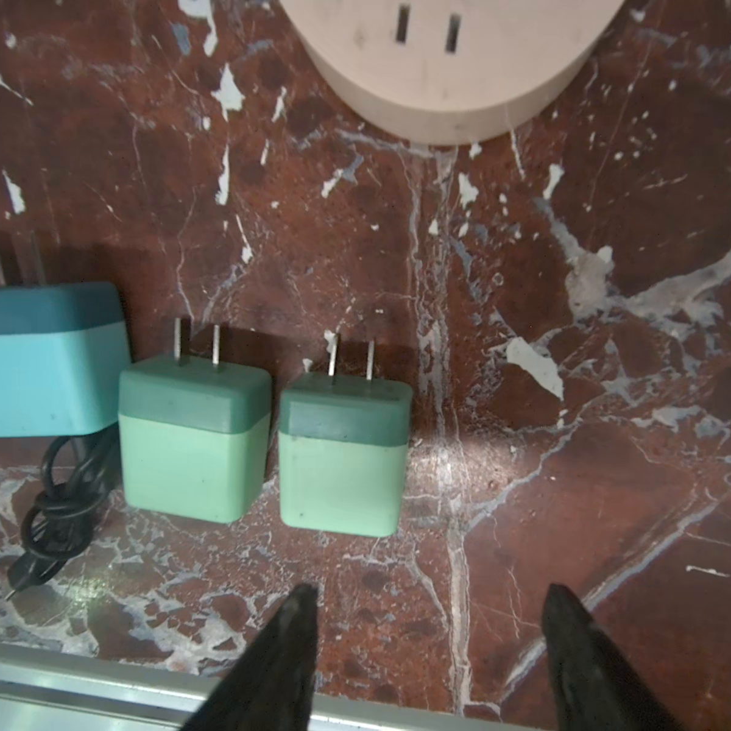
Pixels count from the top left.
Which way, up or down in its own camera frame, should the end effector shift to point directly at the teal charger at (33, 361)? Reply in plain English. Up, as the camera sees it.
